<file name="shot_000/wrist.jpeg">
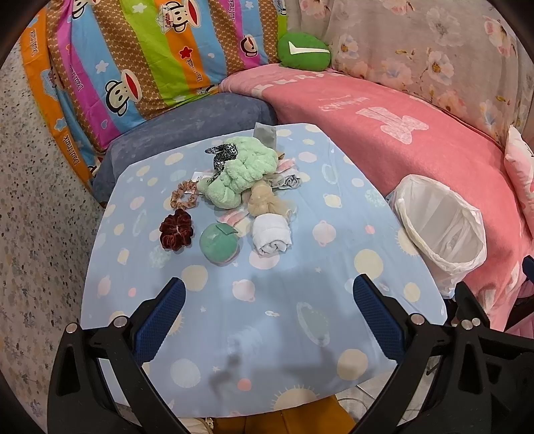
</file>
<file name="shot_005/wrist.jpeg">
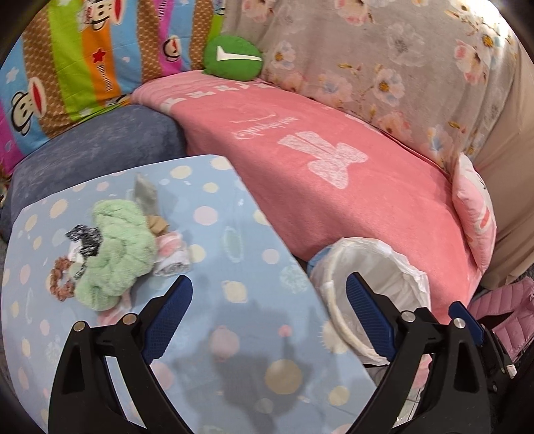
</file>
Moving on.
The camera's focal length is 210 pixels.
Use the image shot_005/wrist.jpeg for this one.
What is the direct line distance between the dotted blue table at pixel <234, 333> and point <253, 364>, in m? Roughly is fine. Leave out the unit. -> 0.05
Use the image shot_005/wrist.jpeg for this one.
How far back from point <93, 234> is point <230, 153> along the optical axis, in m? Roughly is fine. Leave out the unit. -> 0.35
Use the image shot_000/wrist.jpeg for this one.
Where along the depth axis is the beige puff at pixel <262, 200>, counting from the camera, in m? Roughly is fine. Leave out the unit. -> 0.35
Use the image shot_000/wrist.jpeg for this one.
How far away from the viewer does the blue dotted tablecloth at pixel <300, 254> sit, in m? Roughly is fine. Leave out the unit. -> 0.33
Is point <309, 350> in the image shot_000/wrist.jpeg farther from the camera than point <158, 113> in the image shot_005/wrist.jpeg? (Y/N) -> N
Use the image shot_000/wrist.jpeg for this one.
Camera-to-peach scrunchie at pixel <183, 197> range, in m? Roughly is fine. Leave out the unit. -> 0.44
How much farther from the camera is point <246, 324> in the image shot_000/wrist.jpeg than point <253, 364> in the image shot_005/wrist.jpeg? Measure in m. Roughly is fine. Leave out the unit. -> 0.04
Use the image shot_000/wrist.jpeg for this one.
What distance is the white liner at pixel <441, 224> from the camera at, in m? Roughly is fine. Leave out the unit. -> 0.41
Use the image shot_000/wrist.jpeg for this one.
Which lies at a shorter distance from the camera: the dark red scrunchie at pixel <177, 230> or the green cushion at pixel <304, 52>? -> dark red scrunchie
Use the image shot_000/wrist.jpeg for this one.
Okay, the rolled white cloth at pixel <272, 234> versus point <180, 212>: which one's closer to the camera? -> rolled white cloth at pixel <272, 234>
